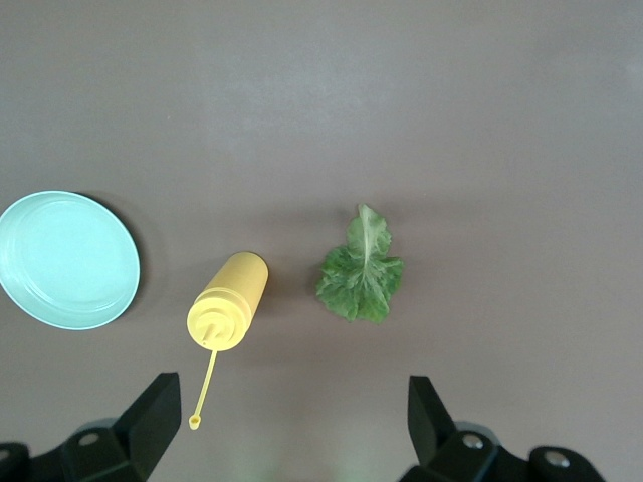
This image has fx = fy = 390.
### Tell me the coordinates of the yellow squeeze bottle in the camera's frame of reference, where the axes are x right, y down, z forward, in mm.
-102, 71, 390

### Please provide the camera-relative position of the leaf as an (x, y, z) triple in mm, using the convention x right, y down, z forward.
48, 57, 545

